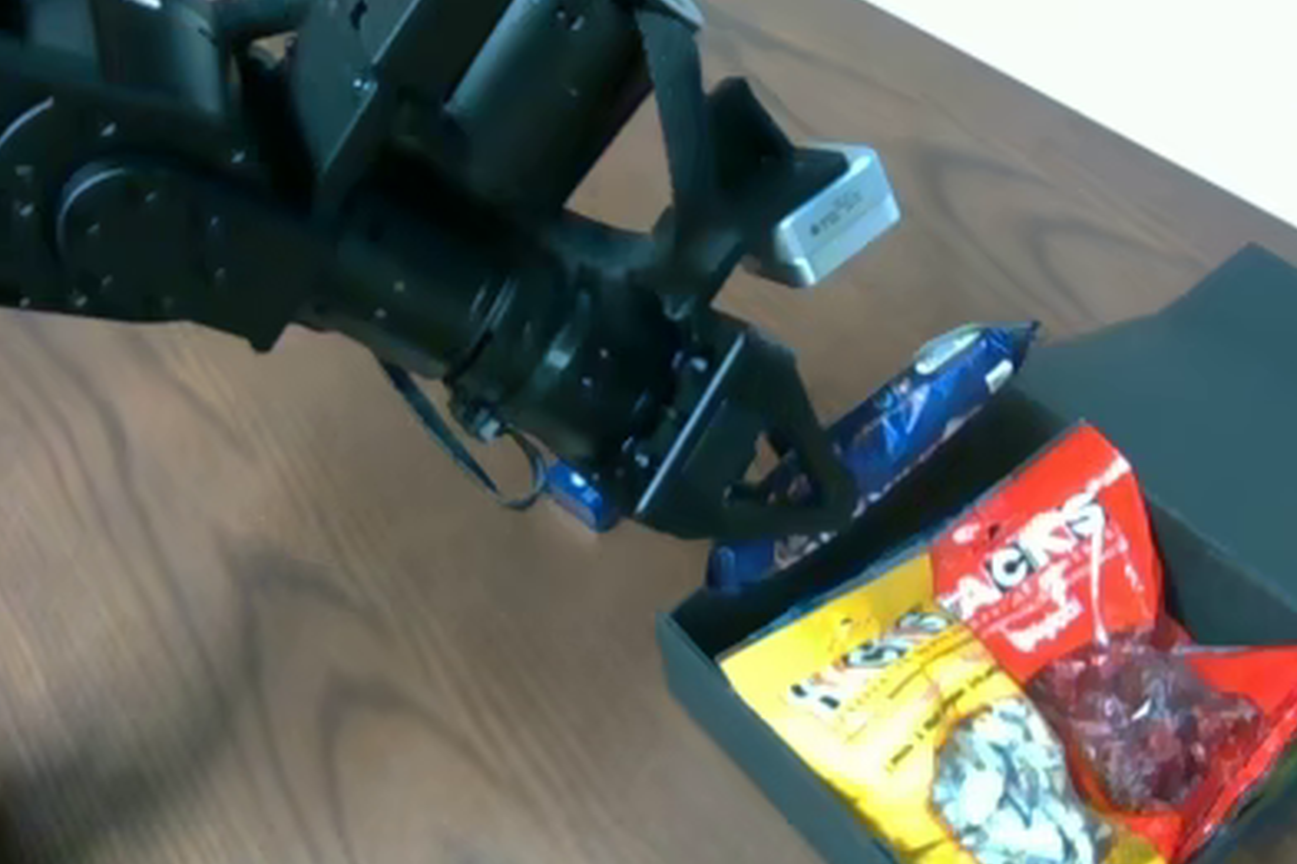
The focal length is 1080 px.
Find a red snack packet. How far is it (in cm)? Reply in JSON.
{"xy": [1179, 716], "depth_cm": 39.6}
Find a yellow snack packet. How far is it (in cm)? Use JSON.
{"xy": [878, 686], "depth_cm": 39.6}
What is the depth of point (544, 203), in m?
0.28
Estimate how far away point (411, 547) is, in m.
0.55
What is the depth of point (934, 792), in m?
0.39
